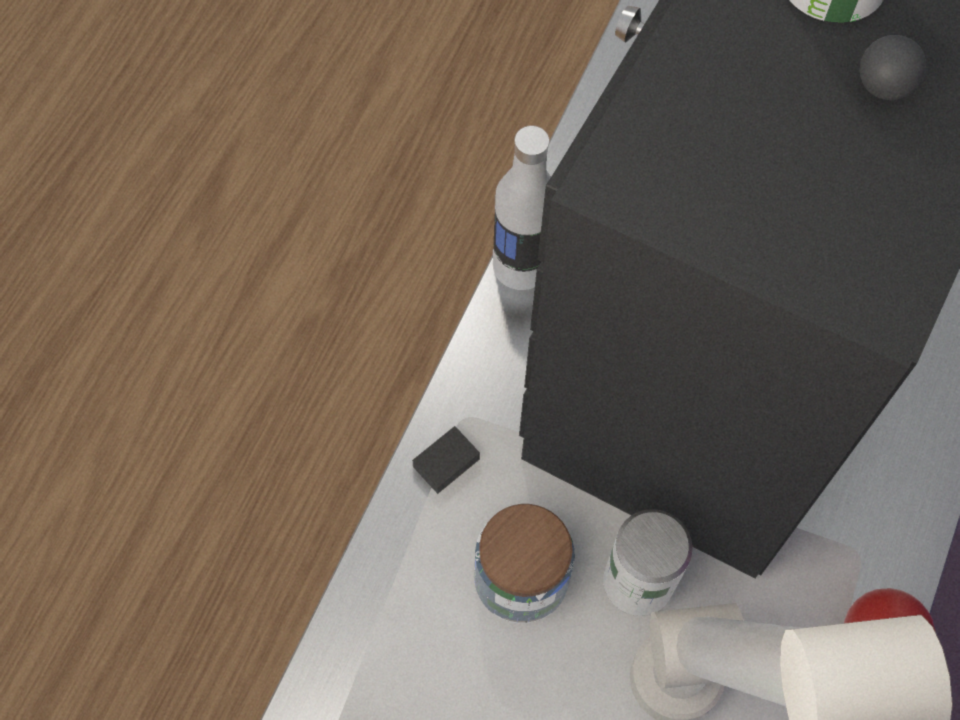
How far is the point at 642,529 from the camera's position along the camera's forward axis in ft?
3.890

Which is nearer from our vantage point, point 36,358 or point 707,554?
point 707,554

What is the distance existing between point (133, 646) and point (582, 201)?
140.6 cm

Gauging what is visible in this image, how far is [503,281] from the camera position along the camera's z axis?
141.5 centimetres

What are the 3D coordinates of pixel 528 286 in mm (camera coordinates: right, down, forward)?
(50, -75, 1413)

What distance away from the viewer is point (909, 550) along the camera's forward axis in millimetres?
1309

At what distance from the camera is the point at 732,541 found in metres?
1.243

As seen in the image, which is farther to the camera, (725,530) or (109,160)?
(109,160)

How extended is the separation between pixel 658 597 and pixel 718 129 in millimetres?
469

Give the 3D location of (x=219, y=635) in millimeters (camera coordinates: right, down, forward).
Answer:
(-392, 414, 2068)

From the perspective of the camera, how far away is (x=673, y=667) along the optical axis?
1.096 meters

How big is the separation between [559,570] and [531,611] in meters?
0.061

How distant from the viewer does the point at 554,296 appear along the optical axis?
1.012 meters

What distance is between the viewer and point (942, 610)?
1.994 metres

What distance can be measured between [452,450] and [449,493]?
1.65 inches

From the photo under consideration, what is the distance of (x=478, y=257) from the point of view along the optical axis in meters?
2.341

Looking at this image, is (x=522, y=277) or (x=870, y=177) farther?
(x=522, y=277)
